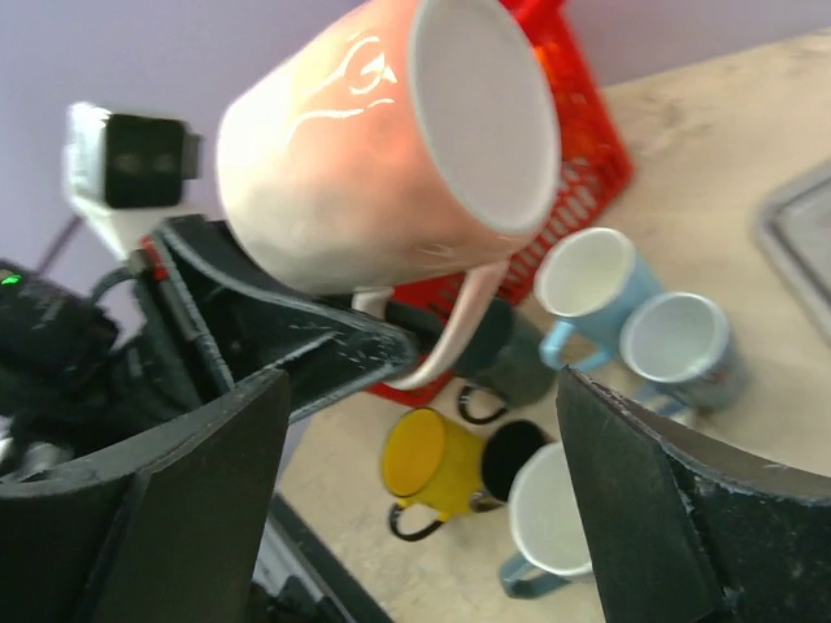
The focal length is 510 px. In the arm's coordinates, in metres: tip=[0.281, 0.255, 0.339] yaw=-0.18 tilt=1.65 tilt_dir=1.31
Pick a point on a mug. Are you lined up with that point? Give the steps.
Mug: pixel (592, 279)
Where the gripper would land if it went straight down: (780, 621)
Error right in the picture: about -0.007 m
Error up in the picture: about 0.246 m
Picture right, in the arm's axes = (cos(yaw), sin(yaw)) = (cos(-0.18), sin(-0.18)) = (0.984, -0.179)
Picture up, in the arm's axes = (-sin(yaw), cos(yaw)) = (0.179, 0.984)
Move = error right * picture right + error up * picture up = -0.007 * (0.984, -0.179) + 0.246 * (0.179, 0.984) = (0.037, 0.243) m
Target = tip + move = (0.281, 0.255) + (0.037, 0.243) = (0.318, 0.498) m
Distance to move = sqrt(0.037^2 + 0.243^2) = 0.246 m
Lined up (within 0.02 m)? 0.246 >= 0.02, so no
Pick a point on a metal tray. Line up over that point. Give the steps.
Metal tray: pixel (795, 217)
Where the gripper would land if it went straight down: (780, 621)
Error right in the picture: about 0.145 m
Error up in the picture: about 0.267 m
Picture right, in the arm's axes = (cos(yaw), sin(yaw)) = (cos(-0.18), sin(-0.18)) = (0.984, -0.179)
Picture up, in the arm's axes = (-sin(yaw), cos(yaw)) = (0.179, 0.984)
Move = error right * picture right + error up * picture up = 0.145 * (0.984, -0.179) + 0.267 * (0.179, 0.984) = (0.190, 0.237) m
Target = tip + move = (0.281, 0.255) + (0.190, 0.237) = (0.471, 0.492) m
Distance to move = sqrt(0.190^2 + 0.237^2) = 0.304 m
Lined up already (within 0.02 m)? 0.304 >= 0.02, so no
